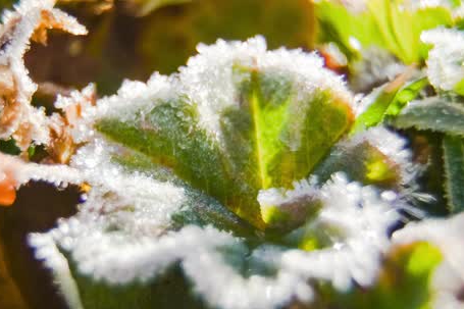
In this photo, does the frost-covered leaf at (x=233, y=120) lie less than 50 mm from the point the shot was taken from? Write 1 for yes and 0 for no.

0

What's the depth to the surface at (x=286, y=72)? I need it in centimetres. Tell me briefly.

The depth of the surface at (x=286, y=72) is 13.2 cm.

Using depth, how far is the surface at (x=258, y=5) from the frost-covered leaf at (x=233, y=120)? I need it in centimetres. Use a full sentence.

The vector from the surface at (x=258, y=5) to the frost-covered leaf at (x=233, y=120) has a length of 3.8 cm.

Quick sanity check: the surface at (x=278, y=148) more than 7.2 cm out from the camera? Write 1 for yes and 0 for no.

1

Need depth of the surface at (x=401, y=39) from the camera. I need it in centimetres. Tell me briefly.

The surface at (x=401, y=39) is at a depth of 15.5 cm.

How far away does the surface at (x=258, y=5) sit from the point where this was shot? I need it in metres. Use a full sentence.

The camera sees the surface at (x=258, y=5) at a depth of 0.165 m.

